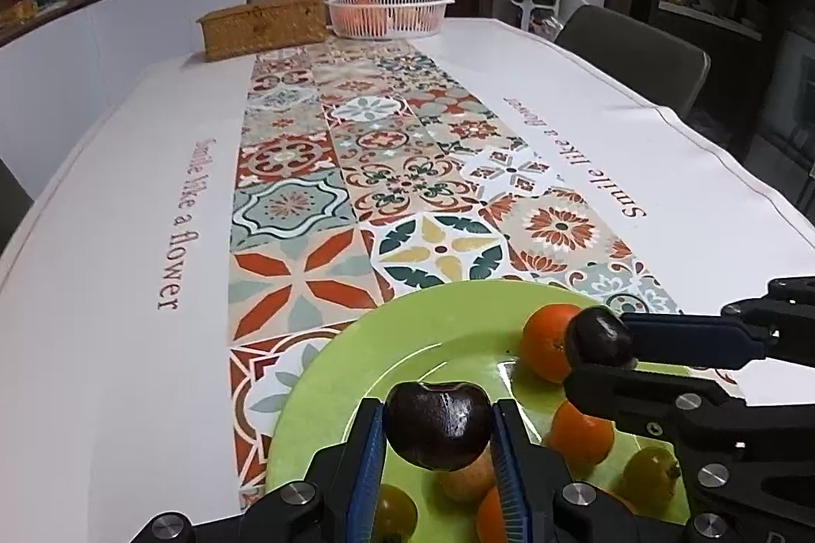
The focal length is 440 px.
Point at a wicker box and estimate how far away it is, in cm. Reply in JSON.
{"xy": [289, 20], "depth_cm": 70.9}
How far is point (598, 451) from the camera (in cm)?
17.9
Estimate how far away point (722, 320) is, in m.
0.123
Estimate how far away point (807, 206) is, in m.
1.002
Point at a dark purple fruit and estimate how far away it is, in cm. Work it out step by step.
Location: (436, 425)
Endpoints: (438, 383), (438, 470)
Span in pixels = 470 - 383 = 87 px
Real span ~ 2.4 cm
Depth = focal length * real span / span in pixels = 440 * 2.4 / 87 = 12.1 cm
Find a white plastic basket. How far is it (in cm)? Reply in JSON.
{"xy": [388, 14], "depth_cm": 71.7}
